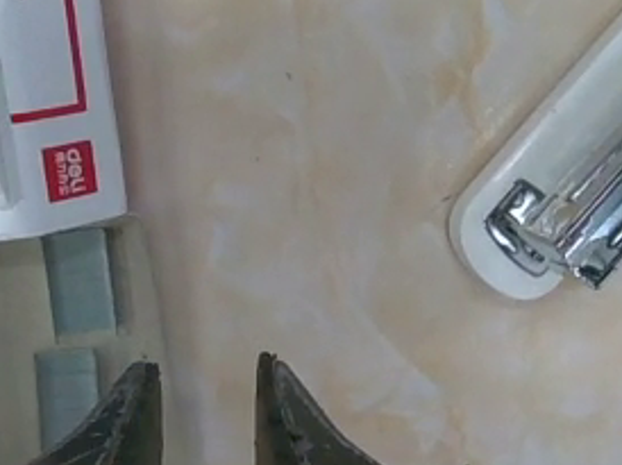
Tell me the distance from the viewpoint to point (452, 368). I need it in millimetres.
208mm.
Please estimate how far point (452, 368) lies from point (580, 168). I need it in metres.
0.054m.
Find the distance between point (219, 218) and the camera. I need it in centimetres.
18.5cm.
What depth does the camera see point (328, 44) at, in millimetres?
184mm.
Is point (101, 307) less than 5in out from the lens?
No.
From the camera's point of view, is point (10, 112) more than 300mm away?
No.
